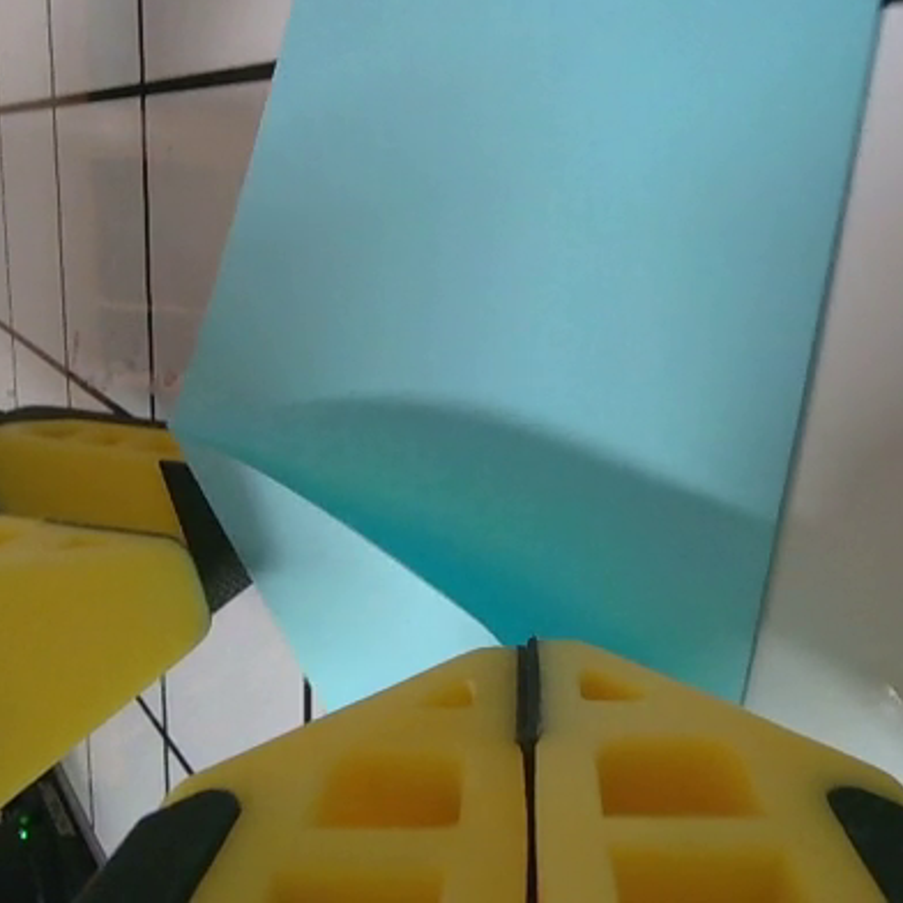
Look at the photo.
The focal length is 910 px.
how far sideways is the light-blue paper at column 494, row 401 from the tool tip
left by 0.5 cm
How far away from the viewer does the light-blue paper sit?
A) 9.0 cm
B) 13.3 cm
B
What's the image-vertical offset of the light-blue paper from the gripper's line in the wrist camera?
up by 0.8 cm
